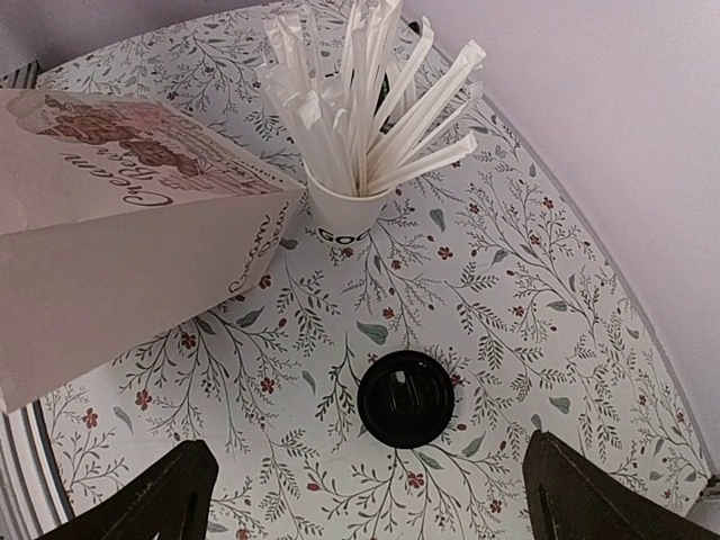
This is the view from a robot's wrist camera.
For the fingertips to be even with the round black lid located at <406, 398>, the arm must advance 195 mm.
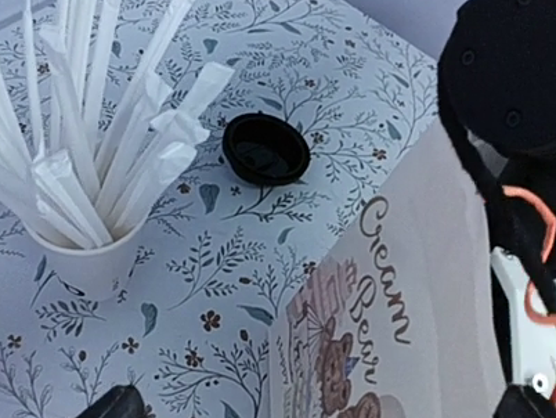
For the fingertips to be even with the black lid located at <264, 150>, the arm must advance 385 mm.
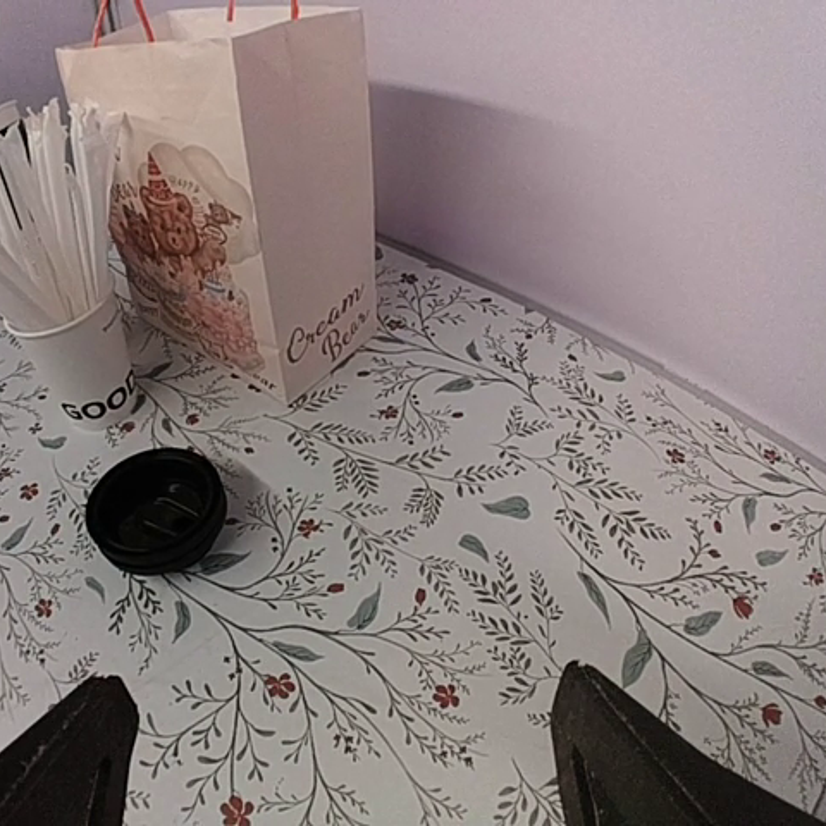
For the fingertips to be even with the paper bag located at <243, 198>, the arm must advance 290 mm.
